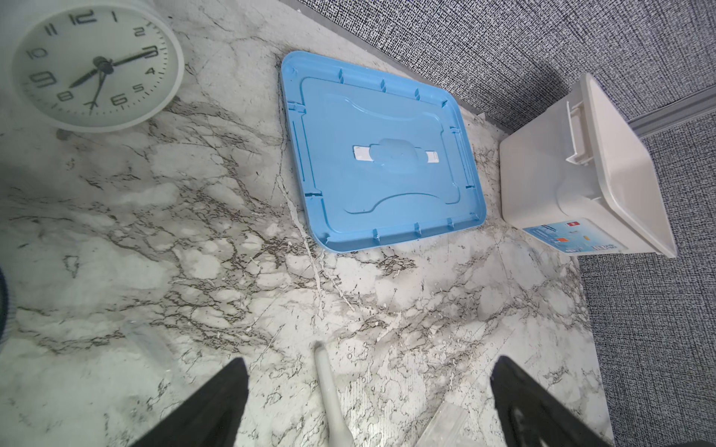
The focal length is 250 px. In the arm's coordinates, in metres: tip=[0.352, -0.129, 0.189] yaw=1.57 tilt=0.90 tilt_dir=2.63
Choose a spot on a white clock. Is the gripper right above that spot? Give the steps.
White clock: pixel (93, 59)
Where the gripper would land: (267, 335)
Offset right in the picture: about -0.140 m
Offset up in the picture: about 0.173 m
Picture right, in the arm's axes = (cos(yaw), sin(yaw)) = (cos(1.57), sin(1.57)) = (0.001, 1.000)
Picture up, in the arm's axes = (-sin(yaw), cos(yaw)) = (-1.000, 0.001)
Move = offset right * picture right + offset up * picture up = -0.140 * (0.001, 1.000) + 0.173 * (-1.000, 0.001) = (-0.173, -0.140) m
Target = tip + move = (0.352, -0.129) + (-0.173, -0.140) = (0.179, -0.269) m
Length of the move = sqrt((-0.173)^2 + (-0.140)^2) = 0.223 m
Lined up (within 0.02 m)? 0.223 >= 0.02, so no
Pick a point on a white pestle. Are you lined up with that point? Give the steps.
White pestle: pixel (334, 418)
Where the gripper would land: (267, 335)
Offset right in the picture: about 0.068 m
Offset up in the picture: about -0.073 m
Picture right, in the arm's axes = (cos(yaw), sin(yaw)) = (cos(1.57), sin(1.57)) = (0.001, 1.000)
Picture up, in the arm's axes = (-sin(yaw), cos(yaw)) = (-1.000, 0.001)
Move = offset right * picture right + offset up * picture up = 0.068 * (0.001, 1.000) + (-0.073) * (-1.000, 0.001) = (0.073, 0.068) m
Target = tip + move = (0.352, -0.129) + (0.073, 0.068) = (0.425, -0.061) m
Length of the move = sqrt(0.073^2 + 0.068^2) = 0.100 m
Lined up (within 0.02 m)? 0.100 >= 0.02, so no
